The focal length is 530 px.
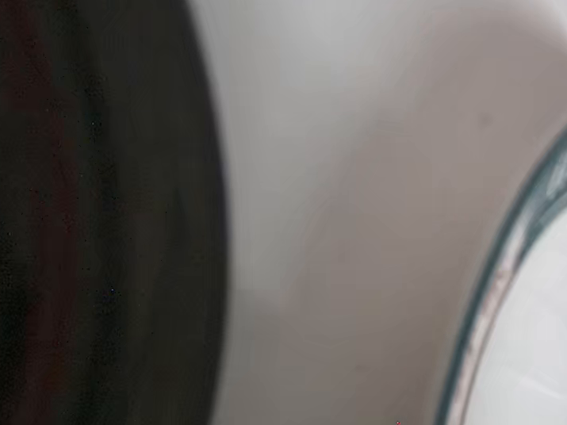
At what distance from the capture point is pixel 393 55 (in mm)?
120

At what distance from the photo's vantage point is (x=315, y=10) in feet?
0.355

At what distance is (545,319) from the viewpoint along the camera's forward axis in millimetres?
134

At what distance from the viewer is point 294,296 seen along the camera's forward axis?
0.313 ft

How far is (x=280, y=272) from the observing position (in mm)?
94
